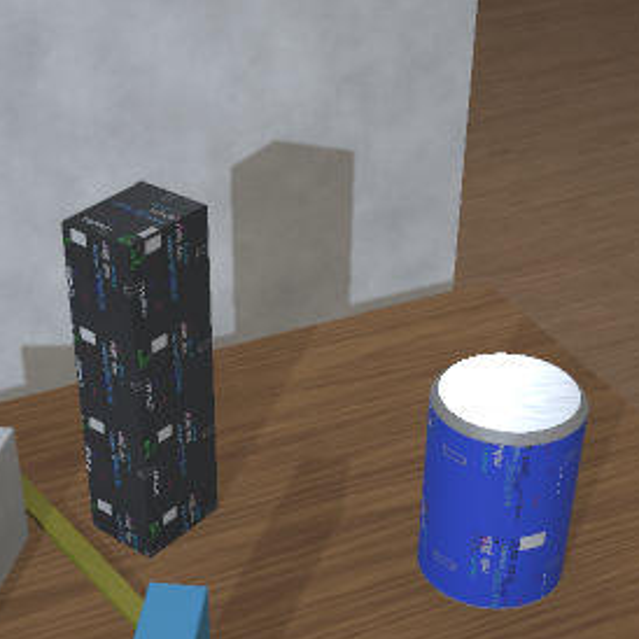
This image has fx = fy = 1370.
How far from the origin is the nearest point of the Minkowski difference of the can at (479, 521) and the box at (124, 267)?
Roughly 4.4 in.
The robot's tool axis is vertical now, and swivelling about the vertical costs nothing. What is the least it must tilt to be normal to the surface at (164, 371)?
Roughly 90°.
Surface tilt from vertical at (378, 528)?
Roughly 90°.
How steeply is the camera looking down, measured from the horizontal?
Roughly 31°.
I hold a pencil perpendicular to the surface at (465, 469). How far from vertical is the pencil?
Roughly 90°.
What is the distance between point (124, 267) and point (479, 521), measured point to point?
Roughly 8.1 in.
